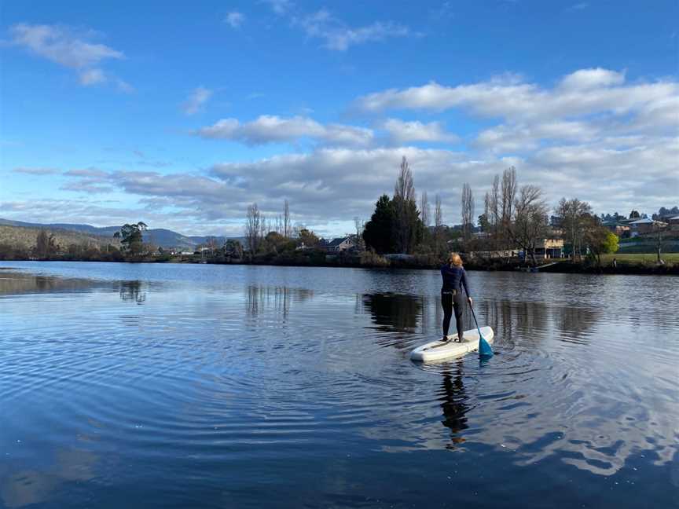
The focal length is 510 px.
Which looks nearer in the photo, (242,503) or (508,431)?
(242,503)

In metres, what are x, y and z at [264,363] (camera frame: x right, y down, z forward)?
(-1.51, 2.19, 10.20)

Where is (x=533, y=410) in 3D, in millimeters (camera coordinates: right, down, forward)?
(2756, 2219, 7207)

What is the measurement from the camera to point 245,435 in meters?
6.20

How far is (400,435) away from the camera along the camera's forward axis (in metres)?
6.24

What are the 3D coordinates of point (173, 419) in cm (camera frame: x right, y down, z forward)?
(-225, 223, 685)

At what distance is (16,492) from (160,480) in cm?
132

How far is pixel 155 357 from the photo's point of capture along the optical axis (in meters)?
10.9

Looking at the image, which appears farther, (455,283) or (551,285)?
(551,285)

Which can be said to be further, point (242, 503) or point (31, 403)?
point (31, 403)

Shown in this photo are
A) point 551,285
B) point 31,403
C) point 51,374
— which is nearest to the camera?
point 31,403

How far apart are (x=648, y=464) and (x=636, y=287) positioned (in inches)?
1416

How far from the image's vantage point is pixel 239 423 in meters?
6.64

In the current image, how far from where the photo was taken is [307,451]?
18.9 feet

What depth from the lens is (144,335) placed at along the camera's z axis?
13836 millimetres

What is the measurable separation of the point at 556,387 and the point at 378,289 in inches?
1024

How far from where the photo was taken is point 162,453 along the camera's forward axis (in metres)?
5.68

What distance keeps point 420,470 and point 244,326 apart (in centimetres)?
1123

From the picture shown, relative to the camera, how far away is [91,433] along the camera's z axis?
20.8ft

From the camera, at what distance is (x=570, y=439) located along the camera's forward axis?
20.3 ft

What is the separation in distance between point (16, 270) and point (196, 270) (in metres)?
22.6

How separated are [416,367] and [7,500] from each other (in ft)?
23.3

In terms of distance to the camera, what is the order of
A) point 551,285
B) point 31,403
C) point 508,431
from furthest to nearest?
point 551,285 → point 31,403 → point 508,431
